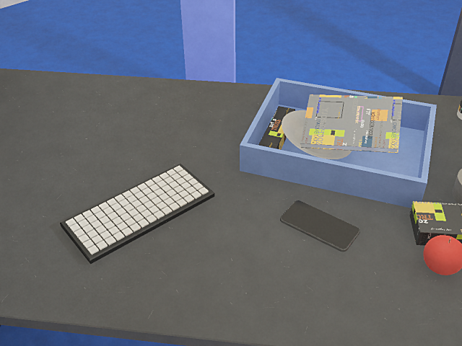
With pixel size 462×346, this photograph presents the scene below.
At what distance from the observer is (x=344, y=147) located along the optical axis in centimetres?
123.2

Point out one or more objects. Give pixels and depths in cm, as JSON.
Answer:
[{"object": "keyboard", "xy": [135, 212], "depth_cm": 115.0}]

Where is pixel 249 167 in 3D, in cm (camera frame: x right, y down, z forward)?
(4.2, -1.2, 125.7)

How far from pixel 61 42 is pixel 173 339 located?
9.211ft

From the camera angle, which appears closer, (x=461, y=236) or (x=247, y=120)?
(x=461, y=236)

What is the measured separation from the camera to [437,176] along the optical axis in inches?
49.30

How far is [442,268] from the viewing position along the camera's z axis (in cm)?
100.3

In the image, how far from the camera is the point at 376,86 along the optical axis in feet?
9.72

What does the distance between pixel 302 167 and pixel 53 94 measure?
0.75m

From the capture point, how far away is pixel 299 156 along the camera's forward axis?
3.909 feet

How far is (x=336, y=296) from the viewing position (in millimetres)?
1004

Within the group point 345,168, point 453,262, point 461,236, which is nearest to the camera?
point 453,262

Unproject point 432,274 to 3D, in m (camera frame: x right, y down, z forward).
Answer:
(0.379, 0.191, 1.041)

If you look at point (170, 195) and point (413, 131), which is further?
point (413, 131)

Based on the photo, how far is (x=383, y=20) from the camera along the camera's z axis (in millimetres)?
3558

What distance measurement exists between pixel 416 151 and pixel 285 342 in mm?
617

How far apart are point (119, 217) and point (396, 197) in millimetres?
582

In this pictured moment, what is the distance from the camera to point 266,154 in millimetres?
1217
